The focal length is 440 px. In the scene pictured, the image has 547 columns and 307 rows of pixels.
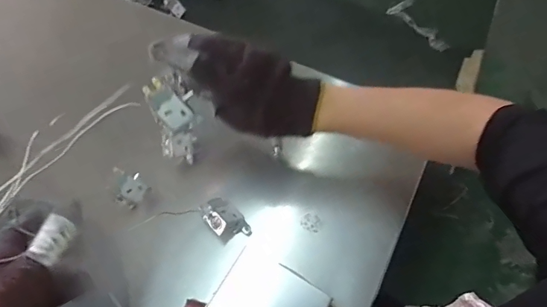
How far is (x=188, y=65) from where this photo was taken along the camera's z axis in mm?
427

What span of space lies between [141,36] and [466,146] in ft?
1.826

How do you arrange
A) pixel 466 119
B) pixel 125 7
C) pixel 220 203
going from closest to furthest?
pixel 466 119 → pixel 220 203 → pixel 125 7

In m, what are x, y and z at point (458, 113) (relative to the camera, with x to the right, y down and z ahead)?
(0.187, -0.040, 0.440)

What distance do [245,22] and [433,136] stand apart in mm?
722

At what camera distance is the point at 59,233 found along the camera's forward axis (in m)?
0.373

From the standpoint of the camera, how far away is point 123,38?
0.752 meters

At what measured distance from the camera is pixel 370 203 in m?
0.604

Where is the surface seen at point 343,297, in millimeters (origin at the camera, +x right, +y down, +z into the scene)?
(96, 198, 600)

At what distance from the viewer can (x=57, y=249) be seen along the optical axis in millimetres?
368

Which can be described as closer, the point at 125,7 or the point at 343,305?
the point at 343,305

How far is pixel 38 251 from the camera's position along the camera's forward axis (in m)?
0.361

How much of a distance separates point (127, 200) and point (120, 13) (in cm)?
36.2

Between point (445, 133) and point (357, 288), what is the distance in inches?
9.96

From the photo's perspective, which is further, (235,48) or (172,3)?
(172,3)

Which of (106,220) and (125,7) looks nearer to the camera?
(106,220)

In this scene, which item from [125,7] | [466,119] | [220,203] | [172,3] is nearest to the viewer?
[466,119]

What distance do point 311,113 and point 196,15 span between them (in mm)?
720

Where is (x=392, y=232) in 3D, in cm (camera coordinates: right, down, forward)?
(16.1, 10.8, 59.3)

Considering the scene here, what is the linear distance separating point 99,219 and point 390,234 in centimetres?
39.3

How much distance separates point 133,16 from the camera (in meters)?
0.746

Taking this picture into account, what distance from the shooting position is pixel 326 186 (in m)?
0.624

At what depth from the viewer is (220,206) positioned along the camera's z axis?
1.849 feet
